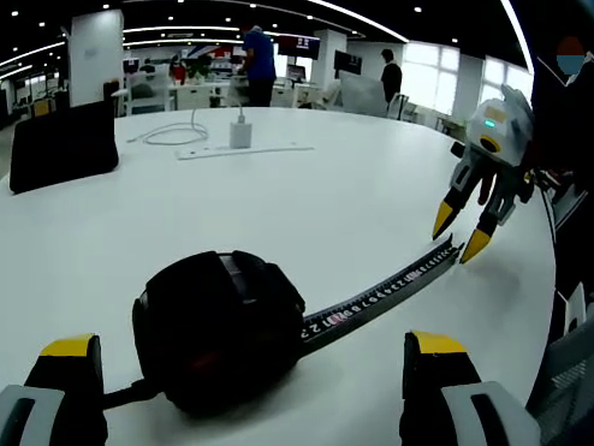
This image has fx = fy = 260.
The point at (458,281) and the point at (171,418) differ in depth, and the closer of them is the point at (171,418).
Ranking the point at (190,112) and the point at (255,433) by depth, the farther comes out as the point at (190,112).
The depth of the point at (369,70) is 554 cm.
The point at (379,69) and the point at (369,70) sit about 30 cm from each other.
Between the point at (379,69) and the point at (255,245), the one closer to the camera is the point at (255,245).
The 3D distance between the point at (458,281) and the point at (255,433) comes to 25 cm.
